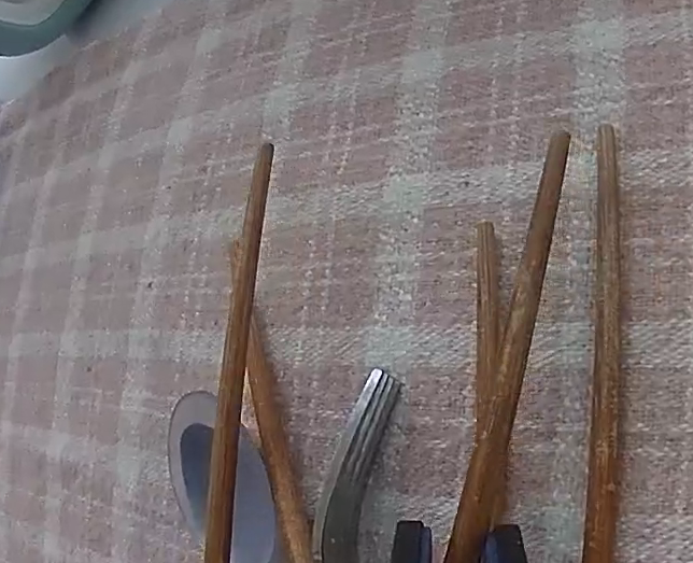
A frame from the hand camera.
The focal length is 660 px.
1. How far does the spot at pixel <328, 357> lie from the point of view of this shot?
Somewhere near 6.6 inches.
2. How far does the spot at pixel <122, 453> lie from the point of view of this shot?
Somewhere near 8.2 inches.
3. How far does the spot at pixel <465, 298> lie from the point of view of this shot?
Somewhere near 5.9 inches.
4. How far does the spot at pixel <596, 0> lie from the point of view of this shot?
Somewhere near 5.9 inches.
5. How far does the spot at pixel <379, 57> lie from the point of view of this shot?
Somewhere near 7.3 inches.
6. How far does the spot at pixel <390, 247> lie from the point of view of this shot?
Somewhere near 6.5 inches.
